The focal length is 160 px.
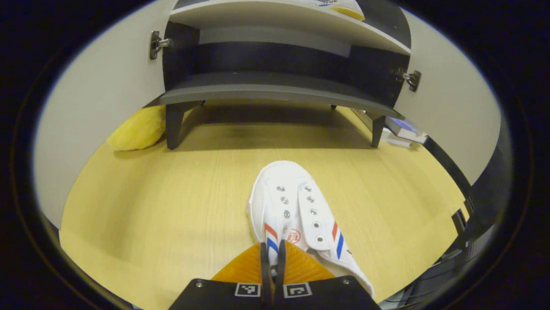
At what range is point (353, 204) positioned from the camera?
7.70 inches

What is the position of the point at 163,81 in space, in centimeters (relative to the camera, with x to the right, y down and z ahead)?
(-15.9, -12.5, 16.6)

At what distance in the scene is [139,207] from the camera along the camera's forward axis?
0.143 m

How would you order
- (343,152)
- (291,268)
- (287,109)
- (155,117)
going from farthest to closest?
(287,109) > (343,152) > (155,117) > (291,268)

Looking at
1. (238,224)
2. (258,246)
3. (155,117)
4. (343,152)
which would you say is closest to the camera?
(258,246)

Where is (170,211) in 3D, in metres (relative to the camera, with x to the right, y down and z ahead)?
(-0.127, 0.074, 0.152)

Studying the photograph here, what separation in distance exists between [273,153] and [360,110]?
373 millimetres

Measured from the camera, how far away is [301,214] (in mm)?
146

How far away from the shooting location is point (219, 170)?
218 millimetres

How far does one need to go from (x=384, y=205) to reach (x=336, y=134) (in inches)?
8.21

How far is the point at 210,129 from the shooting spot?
30.1 centimetres

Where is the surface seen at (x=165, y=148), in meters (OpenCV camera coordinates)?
(-0.197, -0.016, 0.240)

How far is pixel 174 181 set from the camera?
189mm

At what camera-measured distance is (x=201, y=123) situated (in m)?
0.316

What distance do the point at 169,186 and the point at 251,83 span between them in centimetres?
21.1

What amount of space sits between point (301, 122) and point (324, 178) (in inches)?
7.33

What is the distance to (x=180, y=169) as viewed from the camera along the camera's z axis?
0.685 ft

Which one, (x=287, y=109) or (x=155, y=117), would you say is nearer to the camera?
(x=155, y=117)

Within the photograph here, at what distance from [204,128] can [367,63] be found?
463mm

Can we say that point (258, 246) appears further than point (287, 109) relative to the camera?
No

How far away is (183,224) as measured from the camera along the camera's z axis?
14.3 cm

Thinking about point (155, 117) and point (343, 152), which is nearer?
point (155, 117)

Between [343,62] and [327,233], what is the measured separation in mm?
525
